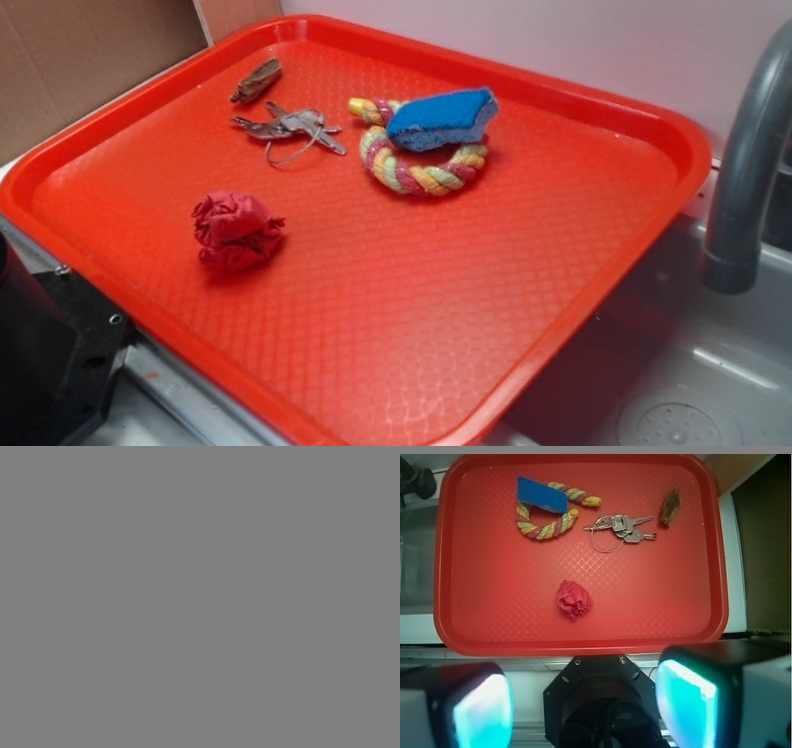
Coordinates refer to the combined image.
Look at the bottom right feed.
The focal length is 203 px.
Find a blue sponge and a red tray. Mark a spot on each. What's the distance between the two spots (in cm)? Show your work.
Blue sponge: at (542, 494), depth ≈ 26.0 cm
Red tray: at (456, 632), depth ≈ 27.9 cm
Gap in the image plane ≈ 22.3 cm
Depth gap = 27.9 − 26.0 = 1.9 cm
Total distance = √(gap in the image plane² + depth gap²) = √(22.3² + 1.9²) = 22.4 cm
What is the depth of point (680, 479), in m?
0.300
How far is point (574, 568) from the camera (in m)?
0.287
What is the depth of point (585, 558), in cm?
28.8
